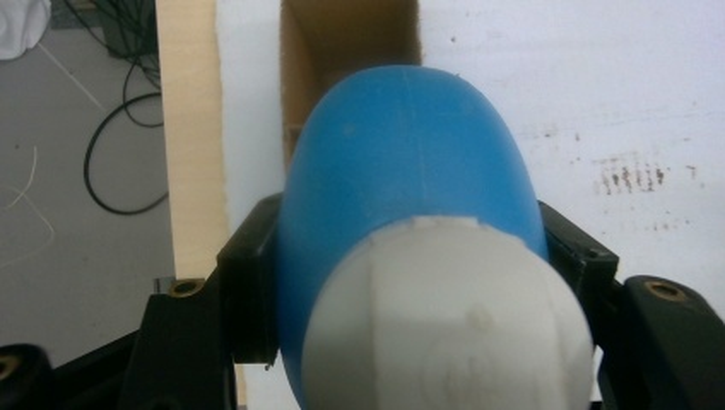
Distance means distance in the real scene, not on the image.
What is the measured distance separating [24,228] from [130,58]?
0.658 meters

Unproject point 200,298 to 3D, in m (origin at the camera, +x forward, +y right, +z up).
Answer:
(0.068, -0.030, -0.017)

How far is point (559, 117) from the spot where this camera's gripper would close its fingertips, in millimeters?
372

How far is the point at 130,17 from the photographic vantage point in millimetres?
1153

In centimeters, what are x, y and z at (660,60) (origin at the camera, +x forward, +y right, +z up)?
(39.6, 32.1, 15.6)

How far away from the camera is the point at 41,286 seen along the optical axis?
1.209 meters

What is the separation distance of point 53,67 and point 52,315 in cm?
81.3

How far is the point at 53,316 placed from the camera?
1.207m

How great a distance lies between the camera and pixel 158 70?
1.166 m

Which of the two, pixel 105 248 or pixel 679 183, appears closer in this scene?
pixel 679 183

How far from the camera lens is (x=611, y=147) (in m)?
0.400

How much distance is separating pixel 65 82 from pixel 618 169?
4.999ft

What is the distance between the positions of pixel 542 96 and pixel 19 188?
5.094 feet

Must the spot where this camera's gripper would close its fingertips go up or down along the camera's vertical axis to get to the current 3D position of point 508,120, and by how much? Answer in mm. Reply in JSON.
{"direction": "up", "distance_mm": 102}

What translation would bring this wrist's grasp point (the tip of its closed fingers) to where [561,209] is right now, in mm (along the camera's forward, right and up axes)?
(291, 208, 3)

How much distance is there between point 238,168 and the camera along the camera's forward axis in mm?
445

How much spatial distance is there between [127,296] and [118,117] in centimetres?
57.7

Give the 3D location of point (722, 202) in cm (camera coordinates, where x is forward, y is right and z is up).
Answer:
(39.0, 38.0, 0.3)

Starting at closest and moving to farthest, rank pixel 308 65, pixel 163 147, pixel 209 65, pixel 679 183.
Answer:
pixel 308 65
pixel 679 183
pixel 209 65
pixel 163 147

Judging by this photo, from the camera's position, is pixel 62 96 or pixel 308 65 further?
pixel 62 96

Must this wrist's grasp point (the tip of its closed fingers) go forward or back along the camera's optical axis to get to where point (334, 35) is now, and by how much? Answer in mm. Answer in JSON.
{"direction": "forward", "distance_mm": 222}

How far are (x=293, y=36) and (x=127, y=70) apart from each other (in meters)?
1.163

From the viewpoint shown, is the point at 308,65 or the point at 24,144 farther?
the point at 24,144

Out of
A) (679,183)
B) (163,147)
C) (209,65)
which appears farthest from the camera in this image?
(163,147)

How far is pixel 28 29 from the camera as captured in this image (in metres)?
1.204

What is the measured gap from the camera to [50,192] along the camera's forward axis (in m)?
1.204

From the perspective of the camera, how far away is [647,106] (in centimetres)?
39.7
